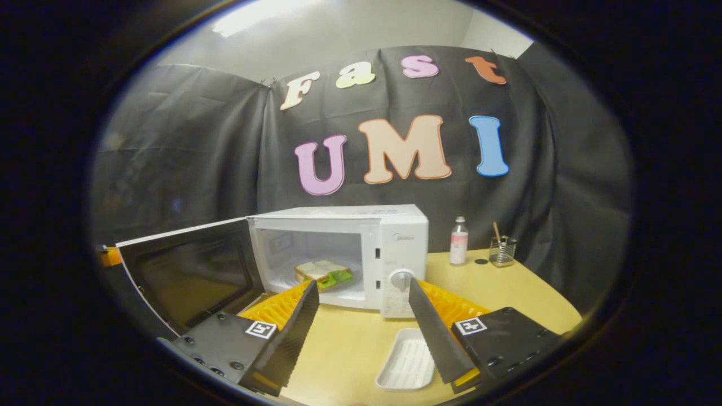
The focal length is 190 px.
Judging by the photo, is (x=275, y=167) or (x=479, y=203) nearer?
(x=479, y=203)

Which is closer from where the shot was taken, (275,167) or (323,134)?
(323,134)

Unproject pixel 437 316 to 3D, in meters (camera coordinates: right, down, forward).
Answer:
(0.044, 0.072, 0.081)

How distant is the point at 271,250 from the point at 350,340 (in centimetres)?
33.2

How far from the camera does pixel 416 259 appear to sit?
281 millimetres

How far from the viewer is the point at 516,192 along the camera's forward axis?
1.873 feet

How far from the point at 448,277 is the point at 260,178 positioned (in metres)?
1.119

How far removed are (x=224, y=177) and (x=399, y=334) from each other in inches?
43.00

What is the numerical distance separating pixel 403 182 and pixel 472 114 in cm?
49.8

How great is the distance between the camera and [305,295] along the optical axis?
11.4 centimetres

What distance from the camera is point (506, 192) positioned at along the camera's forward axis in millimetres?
591

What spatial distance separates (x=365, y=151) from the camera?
765 mm

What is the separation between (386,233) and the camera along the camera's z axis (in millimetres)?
283

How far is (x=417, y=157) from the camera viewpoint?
0.705 meters

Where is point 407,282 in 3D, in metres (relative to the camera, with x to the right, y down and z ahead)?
(0.078, 0.147, 0.281)

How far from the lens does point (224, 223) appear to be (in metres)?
0.289

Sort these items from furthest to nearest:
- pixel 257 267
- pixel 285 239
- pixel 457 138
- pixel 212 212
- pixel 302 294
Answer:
pixel 212 212, pixel 457 138, pixel 285 239, pixel 257 267, pixel 302 294

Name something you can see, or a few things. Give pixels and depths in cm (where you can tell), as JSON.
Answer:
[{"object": "table", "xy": [536, 292]}, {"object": "food", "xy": [322, 273], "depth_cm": 40.9}, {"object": "empty white tray", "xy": [406, 361]}, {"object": "microwave", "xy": [394, 247], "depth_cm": 28.4}]
